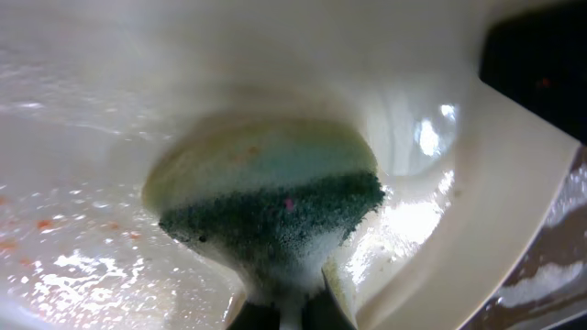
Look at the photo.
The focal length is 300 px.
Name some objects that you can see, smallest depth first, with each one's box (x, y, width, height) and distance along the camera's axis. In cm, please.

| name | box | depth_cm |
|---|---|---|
| white bowl | [0, 0, 579, 329] | 6.6 |
| black plastic part | [480, 1, 107, 143] | 6.6 |

